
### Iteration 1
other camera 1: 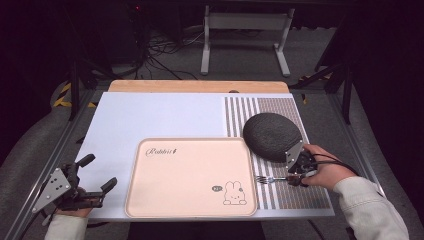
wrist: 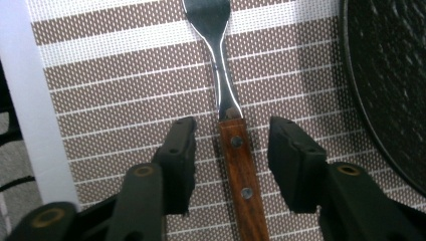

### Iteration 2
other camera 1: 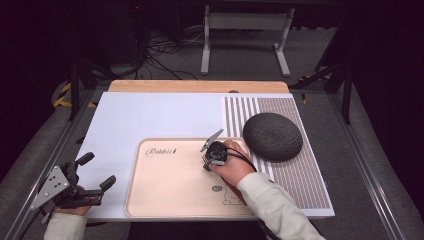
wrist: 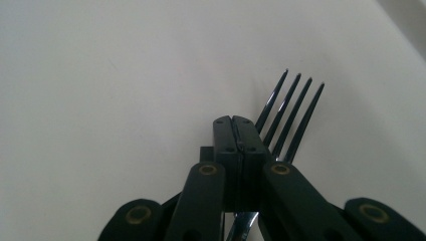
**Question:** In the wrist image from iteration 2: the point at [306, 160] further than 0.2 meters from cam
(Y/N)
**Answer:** N

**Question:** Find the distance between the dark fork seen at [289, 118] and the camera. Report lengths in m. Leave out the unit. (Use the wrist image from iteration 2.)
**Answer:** 0.115

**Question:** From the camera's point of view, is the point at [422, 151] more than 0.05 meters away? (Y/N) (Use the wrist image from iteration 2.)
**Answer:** Y

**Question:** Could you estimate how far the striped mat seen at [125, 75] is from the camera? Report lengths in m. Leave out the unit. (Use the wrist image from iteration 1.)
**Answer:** 0.115

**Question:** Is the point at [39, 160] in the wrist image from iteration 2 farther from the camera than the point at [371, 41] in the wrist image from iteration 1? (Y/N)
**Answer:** Y

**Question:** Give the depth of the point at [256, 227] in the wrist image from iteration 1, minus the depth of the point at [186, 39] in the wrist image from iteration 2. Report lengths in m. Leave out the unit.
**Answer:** -0.033

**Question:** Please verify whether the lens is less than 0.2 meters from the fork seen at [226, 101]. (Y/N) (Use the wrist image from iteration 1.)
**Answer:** Y

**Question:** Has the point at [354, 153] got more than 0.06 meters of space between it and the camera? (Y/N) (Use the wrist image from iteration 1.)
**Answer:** Y

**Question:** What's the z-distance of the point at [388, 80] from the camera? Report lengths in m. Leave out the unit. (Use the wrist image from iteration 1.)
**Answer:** 0.104

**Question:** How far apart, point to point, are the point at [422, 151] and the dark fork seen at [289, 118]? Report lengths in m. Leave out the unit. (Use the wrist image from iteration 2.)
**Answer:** 0.065

